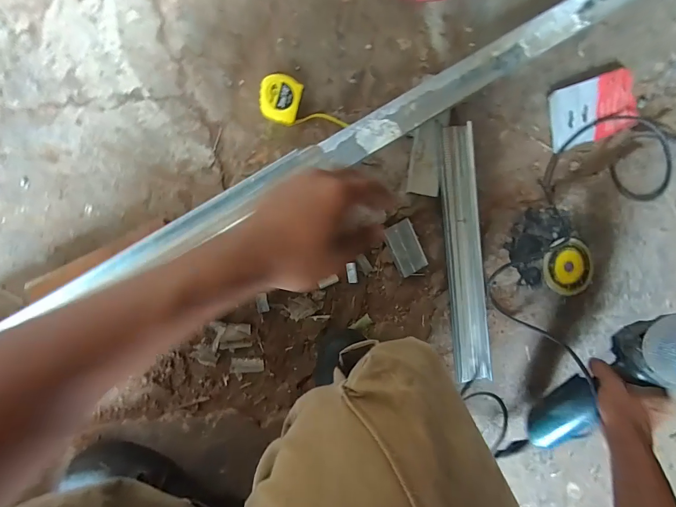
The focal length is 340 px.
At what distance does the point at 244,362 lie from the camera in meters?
0.556

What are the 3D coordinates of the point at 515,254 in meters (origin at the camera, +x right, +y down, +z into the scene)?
(0.295, 0.002, 0.562)

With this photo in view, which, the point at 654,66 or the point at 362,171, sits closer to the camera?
the point at 362,171

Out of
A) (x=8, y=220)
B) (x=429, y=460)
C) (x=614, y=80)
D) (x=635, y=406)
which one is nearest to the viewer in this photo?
(x=429, y=460)

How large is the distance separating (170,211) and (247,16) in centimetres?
32.4

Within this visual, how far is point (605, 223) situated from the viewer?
58.9 centimetres

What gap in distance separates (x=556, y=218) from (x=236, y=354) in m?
0.579

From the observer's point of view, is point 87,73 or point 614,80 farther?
point 614,80

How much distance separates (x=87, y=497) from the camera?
0.330 meters

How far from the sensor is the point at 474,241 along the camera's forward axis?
54.0cm

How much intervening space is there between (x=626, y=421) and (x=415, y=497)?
45.1cm

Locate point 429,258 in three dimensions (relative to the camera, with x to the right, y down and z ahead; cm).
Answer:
(15.9, 0.8, 58.7)

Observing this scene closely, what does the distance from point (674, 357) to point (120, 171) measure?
77.1 cm

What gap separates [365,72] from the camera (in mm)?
551

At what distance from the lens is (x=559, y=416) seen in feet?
1.634

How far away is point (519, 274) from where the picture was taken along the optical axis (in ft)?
1.840

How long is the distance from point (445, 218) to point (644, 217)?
0.371 meters

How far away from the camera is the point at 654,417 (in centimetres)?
43.1

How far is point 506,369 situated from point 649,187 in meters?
0.416

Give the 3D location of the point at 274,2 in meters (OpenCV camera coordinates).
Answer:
(-0.099, -0.390, 0.523)

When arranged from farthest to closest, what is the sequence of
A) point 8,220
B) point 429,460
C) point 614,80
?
1. point 614,80
2. point 8,220
3. point 429,460

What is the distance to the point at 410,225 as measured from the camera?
1.830 ft

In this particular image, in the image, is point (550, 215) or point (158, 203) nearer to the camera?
point (158, 203)
